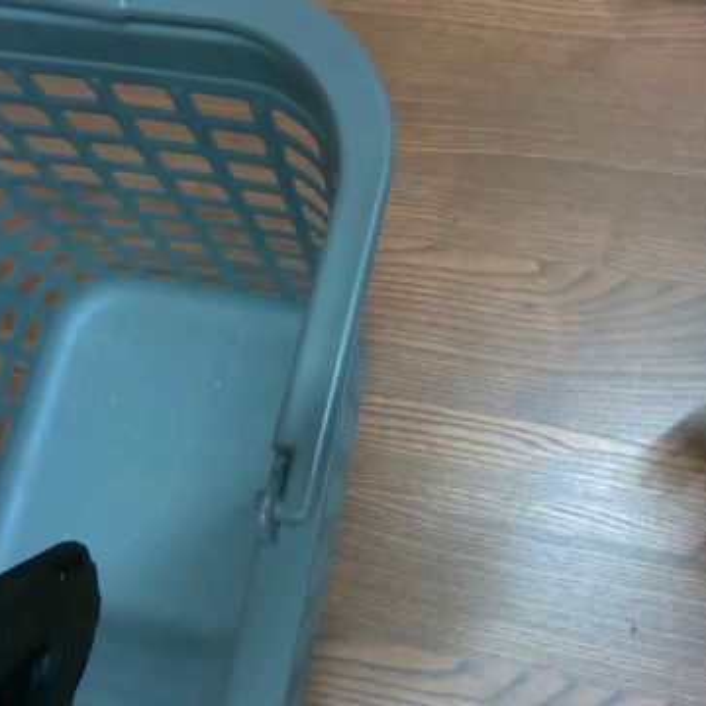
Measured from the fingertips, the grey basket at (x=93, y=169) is 0.313 meters away.
